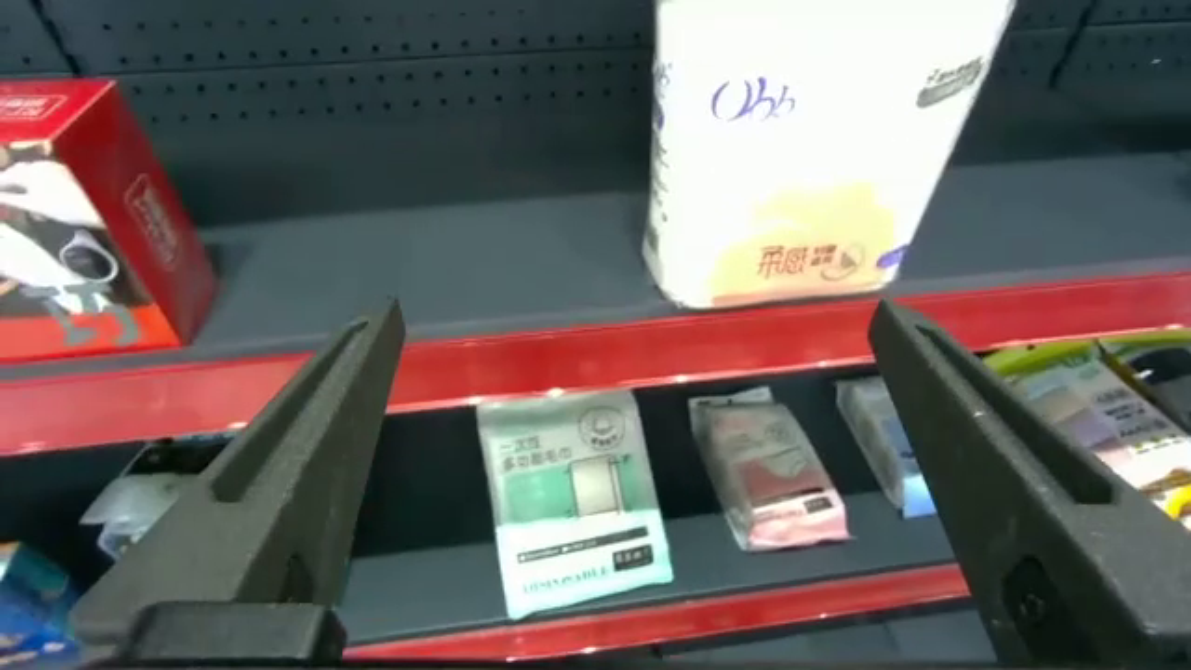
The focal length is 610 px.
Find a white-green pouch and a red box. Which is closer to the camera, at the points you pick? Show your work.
White-green pouch: pixel (581, 533), depth ≈ 60.3 cm
Red box: pixel (105, 268), depth ≈ 28.5 cm
Comparison: 28.5 < 60.3
Closer to the camera: red box
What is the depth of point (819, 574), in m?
0.636
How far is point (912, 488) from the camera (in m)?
0.682
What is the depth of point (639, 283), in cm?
36.4
